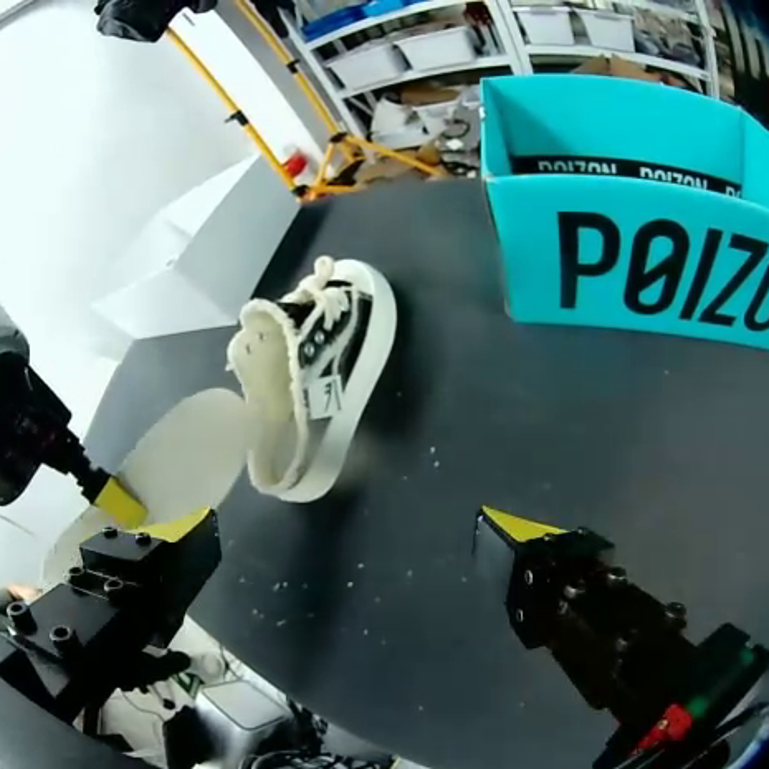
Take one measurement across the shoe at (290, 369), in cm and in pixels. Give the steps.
Physical size ≈ 13.6 cm
Endpoints: (230, 345), (368, 400)
Size in the image = √((368 - 230)² + (400 - 345)²) = 149 px
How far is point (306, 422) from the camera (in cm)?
27.7
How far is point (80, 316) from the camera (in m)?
1.126
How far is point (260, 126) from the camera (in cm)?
159.1
